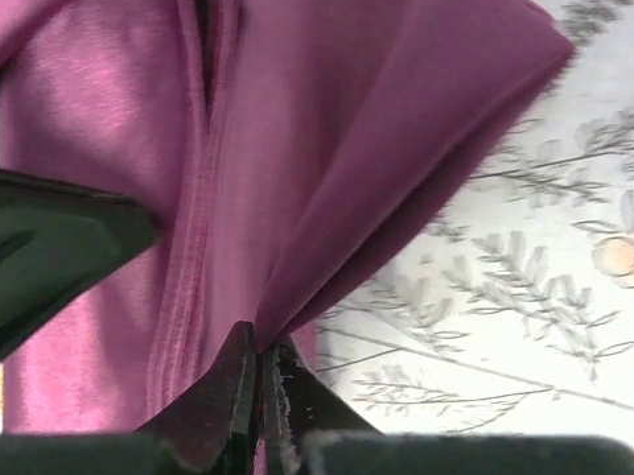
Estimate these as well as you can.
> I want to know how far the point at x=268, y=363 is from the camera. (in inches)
4.4
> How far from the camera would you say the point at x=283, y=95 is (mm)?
147
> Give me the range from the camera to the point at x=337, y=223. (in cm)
13.0
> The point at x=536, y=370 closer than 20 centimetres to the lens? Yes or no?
Yes.
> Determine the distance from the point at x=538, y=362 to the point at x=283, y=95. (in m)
0.095
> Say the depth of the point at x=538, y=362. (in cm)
15.1
